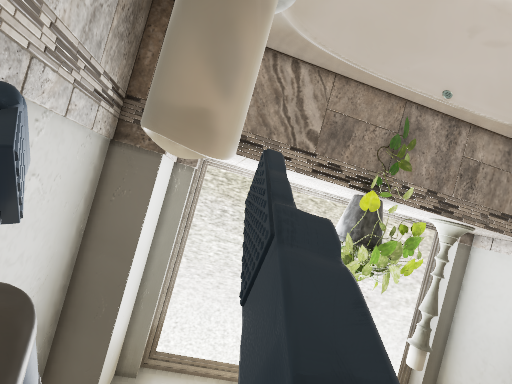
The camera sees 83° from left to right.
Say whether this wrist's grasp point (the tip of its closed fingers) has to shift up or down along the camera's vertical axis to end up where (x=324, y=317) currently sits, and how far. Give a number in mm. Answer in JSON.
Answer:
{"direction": "down", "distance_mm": 33}

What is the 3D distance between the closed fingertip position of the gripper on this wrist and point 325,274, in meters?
0.084

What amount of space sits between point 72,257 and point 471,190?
1.648m

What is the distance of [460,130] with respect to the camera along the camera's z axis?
1277 mm

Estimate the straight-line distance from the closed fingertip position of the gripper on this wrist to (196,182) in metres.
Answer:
1.452

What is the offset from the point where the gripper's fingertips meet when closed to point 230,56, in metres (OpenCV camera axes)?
(-0.016, -0.085, 0.053)

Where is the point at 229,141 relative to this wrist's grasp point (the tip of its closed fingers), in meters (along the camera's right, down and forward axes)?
(-0.018, -0.029, 0.066)

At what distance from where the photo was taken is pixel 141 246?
1.161 meters

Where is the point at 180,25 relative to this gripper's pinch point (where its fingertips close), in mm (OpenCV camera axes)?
(-50, -105, 52)

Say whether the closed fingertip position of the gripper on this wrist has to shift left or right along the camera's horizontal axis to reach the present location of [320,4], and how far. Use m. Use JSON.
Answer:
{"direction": "right", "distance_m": 0.217}

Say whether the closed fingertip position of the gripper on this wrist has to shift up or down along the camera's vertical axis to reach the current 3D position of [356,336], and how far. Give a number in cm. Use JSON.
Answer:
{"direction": "down", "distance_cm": 3.6}

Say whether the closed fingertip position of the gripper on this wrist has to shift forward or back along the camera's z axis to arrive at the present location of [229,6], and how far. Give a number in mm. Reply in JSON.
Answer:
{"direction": "forward", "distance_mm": 49}

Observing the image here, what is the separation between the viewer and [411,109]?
4.044 ft

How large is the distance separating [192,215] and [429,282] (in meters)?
1.539

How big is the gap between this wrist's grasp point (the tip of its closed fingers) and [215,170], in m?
1.480

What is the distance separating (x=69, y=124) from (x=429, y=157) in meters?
1.337

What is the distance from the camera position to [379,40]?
3.489 ft

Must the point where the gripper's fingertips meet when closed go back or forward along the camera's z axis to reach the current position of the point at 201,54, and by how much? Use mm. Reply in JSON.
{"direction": "forward", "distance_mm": 47}

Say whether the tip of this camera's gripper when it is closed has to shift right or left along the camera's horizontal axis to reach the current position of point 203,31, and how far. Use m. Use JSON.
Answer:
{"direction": "left", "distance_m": 0.033}

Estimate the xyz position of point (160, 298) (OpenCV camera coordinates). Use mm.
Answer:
(-510, 568, 1536)
